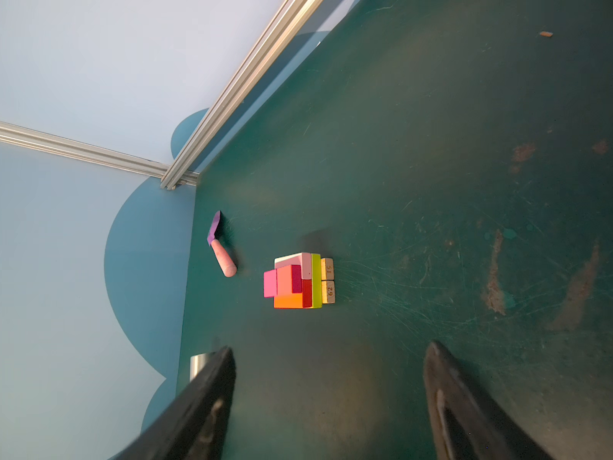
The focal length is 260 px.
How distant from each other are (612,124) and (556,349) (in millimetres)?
140

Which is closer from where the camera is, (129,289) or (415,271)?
(415,271)

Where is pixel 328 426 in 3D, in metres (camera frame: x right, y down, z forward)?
(0.027, 0.208, 0.309)

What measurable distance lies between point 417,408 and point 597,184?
0.21 metres

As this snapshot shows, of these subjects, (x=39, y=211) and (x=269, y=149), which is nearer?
(x=269, y=149)

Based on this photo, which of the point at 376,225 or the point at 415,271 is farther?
the point at 376,225

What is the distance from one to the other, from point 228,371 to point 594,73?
0.27m

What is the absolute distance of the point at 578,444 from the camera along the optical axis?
0.15 metres

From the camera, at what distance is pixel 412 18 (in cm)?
27.5

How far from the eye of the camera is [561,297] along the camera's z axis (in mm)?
162

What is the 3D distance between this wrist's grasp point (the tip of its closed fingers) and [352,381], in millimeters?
225

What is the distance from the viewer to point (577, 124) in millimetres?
161

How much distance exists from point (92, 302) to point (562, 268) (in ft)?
2.99

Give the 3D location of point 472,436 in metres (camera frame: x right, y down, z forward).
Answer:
(0.044, 0.051, 0.070)

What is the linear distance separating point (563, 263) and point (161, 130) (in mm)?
782

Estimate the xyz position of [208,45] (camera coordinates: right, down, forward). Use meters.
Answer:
(-0.170, -0.304, 0.443)

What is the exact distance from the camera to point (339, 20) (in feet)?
1.25

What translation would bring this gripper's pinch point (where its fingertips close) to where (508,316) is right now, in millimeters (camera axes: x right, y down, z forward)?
(143, 15, 87)

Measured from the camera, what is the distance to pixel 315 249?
1.191 ft

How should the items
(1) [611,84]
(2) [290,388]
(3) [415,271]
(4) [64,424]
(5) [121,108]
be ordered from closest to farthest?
(1) [611,84], (3) [415,271], (2) [290,388], (5) [121,108], (4) [64,424]

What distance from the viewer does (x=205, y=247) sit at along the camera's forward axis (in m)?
0.72

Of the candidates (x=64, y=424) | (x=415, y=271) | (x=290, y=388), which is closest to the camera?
(x=415, y=271)

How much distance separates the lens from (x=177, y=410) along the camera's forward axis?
0.07m

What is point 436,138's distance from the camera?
0.24m

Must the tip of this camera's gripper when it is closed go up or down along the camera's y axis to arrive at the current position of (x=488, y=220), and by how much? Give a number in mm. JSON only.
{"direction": "up", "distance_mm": 51}

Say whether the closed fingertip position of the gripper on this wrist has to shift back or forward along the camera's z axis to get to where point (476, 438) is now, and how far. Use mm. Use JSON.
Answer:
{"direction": "back", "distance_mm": 30}

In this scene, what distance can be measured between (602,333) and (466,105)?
0.18m
